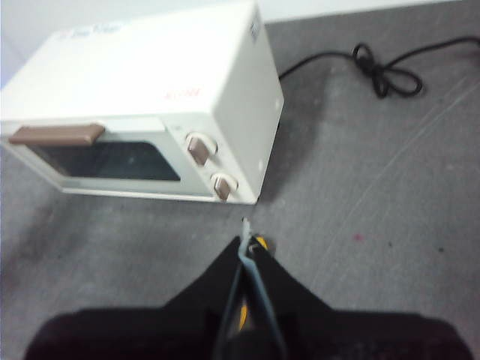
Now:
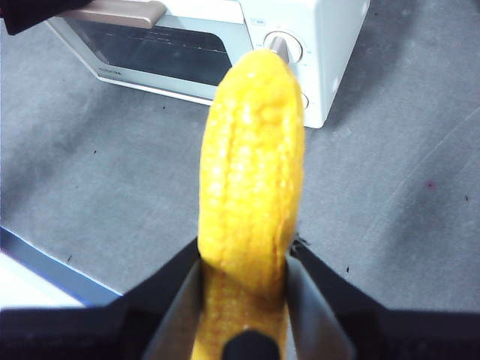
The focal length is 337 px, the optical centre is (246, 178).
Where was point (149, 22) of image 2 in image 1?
[89, 140]
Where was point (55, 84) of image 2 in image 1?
[25, 200]
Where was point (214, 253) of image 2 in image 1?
moved
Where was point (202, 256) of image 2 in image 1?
moved
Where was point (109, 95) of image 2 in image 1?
[73, 203]
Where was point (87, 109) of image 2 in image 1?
[53, 218]
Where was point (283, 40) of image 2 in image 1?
[198, 139]
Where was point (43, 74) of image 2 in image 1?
[13, 193]
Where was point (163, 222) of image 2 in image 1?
hidden
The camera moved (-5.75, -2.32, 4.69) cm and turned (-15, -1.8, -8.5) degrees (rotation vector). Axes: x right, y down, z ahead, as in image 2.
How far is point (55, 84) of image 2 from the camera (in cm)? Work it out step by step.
In image 1: (25, 200)
Lens distortion: small
Without the rotation = (25, 200) rotated by (15, 1.8, 8.5) degrees = (39, 79)
Shift in x = 39 − 55 = -16 px
Pixels from centre = 39 − 246 = -207 px
Depth = (focal length × move right − pixels from centre × move ahead) ÷ shift = (337 × (-5.75) − (-207) × 4.69) ÷ (-16) = (-1937.75 − (-970.83)) ÷ (-16) = -966.92 ÷ (-16) = 60.4 cm
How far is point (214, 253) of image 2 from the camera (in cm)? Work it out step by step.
In image 1: it moved, so can't triangulate
Depth by eye ≈ 10.7 cm
